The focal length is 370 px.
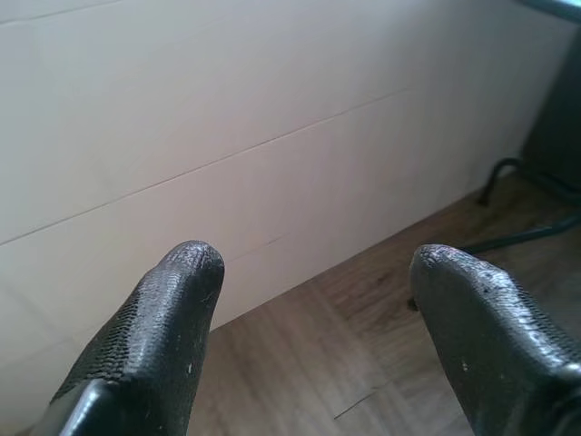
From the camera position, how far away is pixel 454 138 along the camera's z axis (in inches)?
34.99

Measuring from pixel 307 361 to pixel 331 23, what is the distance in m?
0.675

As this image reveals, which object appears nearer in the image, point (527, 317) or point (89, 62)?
point (527, 317)

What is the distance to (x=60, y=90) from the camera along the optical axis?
1.467 feet

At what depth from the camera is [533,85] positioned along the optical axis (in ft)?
3.008

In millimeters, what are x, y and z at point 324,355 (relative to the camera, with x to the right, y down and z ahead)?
(73, 312, 830)

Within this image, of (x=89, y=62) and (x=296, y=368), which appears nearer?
(x=89, y=62)

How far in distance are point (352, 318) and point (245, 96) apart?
57.6cm

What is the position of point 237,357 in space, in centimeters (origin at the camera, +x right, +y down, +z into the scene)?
(-12.6, 31.8, 83.6)

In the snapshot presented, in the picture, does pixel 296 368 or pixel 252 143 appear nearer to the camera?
pixel 252 143

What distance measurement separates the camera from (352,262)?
975 mm

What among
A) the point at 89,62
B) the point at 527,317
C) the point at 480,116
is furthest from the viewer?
the point at 480,116

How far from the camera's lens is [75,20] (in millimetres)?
412

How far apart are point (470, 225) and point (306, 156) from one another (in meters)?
0.592

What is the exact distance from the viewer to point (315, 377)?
0.798m

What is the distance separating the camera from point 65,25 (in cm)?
41.1

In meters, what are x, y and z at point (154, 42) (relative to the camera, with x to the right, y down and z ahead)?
(-0.175, -0.224, 0.464)

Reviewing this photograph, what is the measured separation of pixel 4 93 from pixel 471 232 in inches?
40.45

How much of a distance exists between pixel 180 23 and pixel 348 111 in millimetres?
328

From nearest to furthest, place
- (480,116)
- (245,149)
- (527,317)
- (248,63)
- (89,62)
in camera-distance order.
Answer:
(527,317), (89,62), (248,63), (245,149), (480,116)

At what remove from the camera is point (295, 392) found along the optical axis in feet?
2.545

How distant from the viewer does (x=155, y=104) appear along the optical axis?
1.681ft

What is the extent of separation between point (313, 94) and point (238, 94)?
0.134 meters
